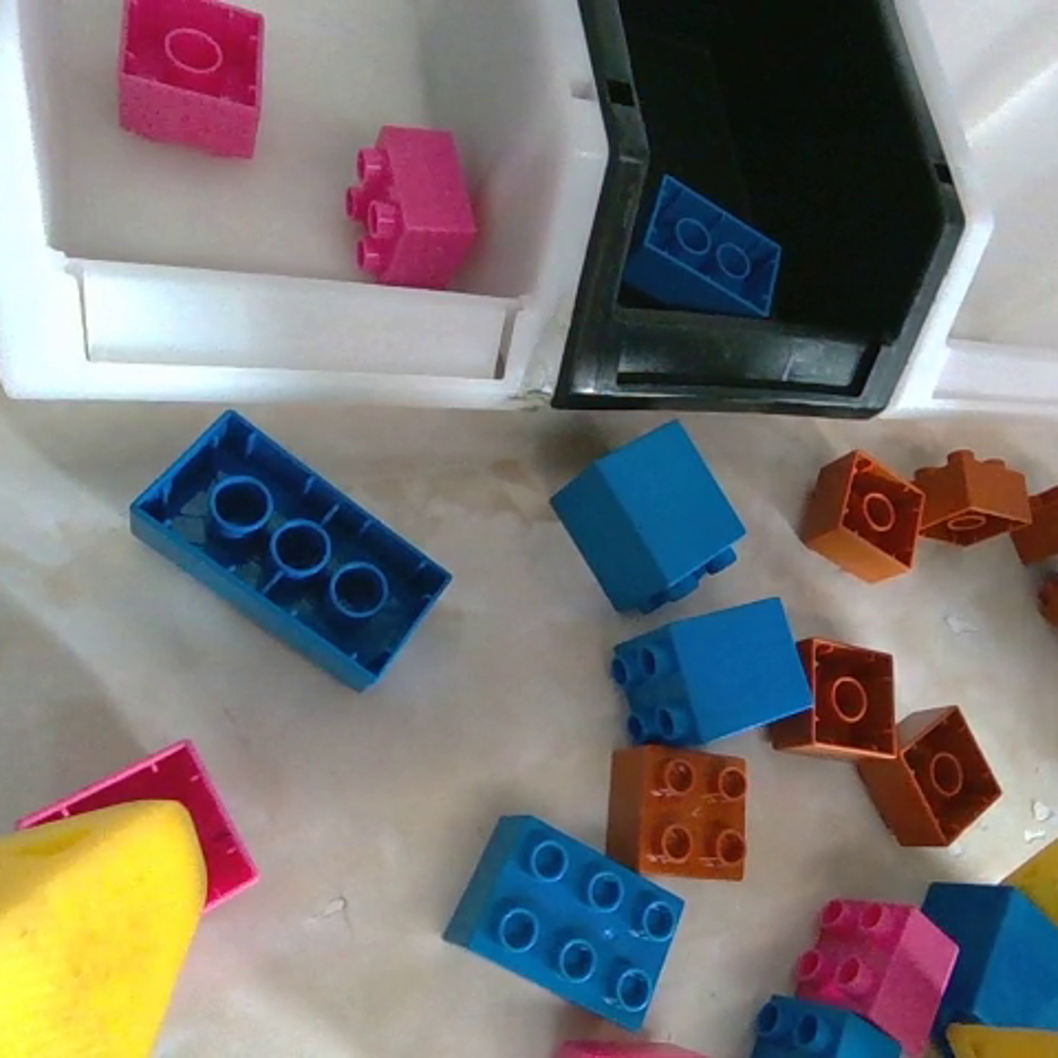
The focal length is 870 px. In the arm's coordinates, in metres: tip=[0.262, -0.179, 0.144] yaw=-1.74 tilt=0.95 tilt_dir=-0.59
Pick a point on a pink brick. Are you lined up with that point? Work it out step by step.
Pink brick: pixel (411, 203)
Where the gripper would land, going straight down: (352, 865)
Error right in the picture ≈ -0.013 m (measured parallel to the ground, though from here the point appears right of the landing spot)
Error up in the picture ≈ 0.158 m
Picture right, in the arm's axes = (cos(yaw), sin(yaw)) = (cos(-1.74), sin(-1.74)) = (-0.168, -0.986)
Picture up, in the arm's axes = (-sin(yaw), cos(yaw)) = (0.986, -0.168)
Move = error right * picture right + error up * picture up = -0.013 * (-0.168, -0.986) + 0.158 * (0.986, -0.168) = (0.158, -0.014) m
Target = tip + move = (0.262, -0.179) + (0.158, -0.014) = (0.420, -0.193) m
Length of the move = sqrt(0.158^2 + (-0.014)^2) = 0.159 m
Lined up (within 0.02 m)? 0.159 >= 0.02, so no
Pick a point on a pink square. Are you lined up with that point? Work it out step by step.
Pink square: pixel (190, 54)
Where the gripper would land, going straight down: (352, 865)
Error right in the picture ≈ -0.070 m
Error up in the picture ≈ 0.191 m
Picture right, in the arm's axes = (cos(yaw), sin(yaw)) = (cos(-1.74), sin(-1.74)) = (-0.168, -0.986)
Picture up, in the arm's axes = (-sin(yaw), cos(yaw)) = (0.986, -0.168)
Move = error right * picture right + error up * picture up = -0.070 * (-0.168, -0.986) + 0.191 * (0.986, -0.168) = (0.200, 0.037) m
Target = tip + move = (0.262, -0.179) + (0.200, 0.037) = (0.462, -0.142) m
Length of the move = sqrt(0.200^2 + 0.037^2) = 0.203 m
Lined up (within 0.02 m)? 0.203 >= 0.02, so no
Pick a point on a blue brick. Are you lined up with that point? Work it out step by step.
Blue brick: pixel (239, 512)
Where the gripper would land, going straight down: (352, 865)
Error right in the picture ≈ -0.038 m
Error up in the picture ≈ 0.074 m
Picture right, in the arm's axes = (cos(yaw), sin(yaw)) = (cos(-1.74), sin(-1.74)) = (-0.168, -0.986)
Picture up, in the arm's axes = (-sin(yaw), cos(yaw)) = (0.986, -0.168)
Move = error right * picture right + error up * picture up = -0.038 * (-0.168, -0.986) + 0.074 * (0.986, -0.168) = (0.079, 0.025) m
Target = tip + move = (0.262, -0.179) + (0.079, 0.025) = (0.341, -0.154) m
Length of the move = sqrt(0.079^2 + 0.025^2) = 0.083 m
Lined up (within 0.02 m)? 0.083 >= 0.02, so no
